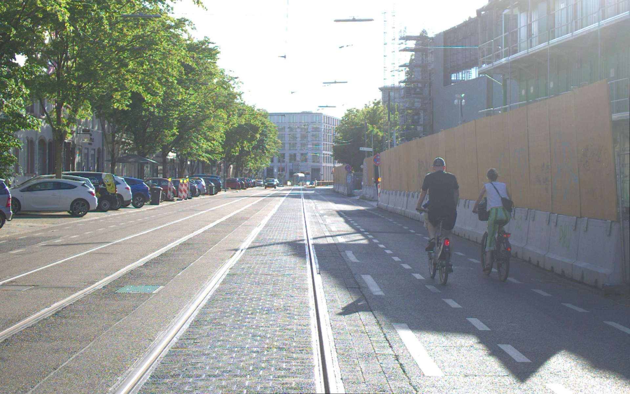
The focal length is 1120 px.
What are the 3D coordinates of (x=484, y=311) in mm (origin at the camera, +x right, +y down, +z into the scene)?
(2002, 1372, 13095)

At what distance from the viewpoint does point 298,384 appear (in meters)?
8.31

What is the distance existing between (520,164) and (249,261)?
7.17m

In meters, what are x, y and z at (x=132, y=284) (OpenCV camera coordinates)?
(-2.50, 1.26, 15.58)

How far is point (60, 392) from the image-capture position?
308 inches

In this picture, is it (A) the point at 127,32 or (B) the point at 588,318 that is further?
(A) the point at 127,32

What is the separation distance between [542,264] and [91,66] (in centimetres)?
2926

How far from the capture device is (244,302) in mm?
13432

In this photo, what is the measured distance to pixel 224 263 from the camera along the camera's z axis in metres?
19.4

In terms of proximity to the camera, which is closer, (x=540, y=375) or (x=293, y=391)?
(x=293, y=391)

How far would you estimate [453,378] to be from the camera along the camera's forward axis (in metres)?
8.60

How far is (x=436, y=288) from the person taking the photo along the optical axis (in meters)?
16.0

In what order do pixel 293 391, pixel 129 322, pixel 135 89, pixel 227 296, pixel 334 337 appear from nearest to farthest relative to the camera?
pixel 293 391
pixel 334 337
pixel 129 322
pixel 227 296
pixel 135 89

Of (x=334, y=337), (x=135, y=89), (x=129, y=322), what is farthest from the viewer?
(x=135, y=89)

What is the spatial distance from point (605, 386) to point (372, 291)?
6.86 metres

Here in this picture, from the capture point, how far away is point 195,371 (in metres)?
8.74

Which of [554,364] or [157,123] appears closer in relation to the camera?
[554,364]

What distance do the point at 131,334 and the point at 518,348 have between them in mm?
3597

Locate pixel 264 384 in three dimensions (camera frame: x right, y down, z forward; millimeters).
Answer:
(-349, 1380, 8165)

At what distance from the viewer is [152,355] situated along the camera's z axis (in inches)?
375

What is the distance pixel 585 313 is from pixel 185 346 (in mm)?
5440

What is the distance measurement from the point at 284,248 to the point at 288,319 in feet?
37.8

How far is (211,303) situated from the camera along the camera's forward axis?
45.4 ft
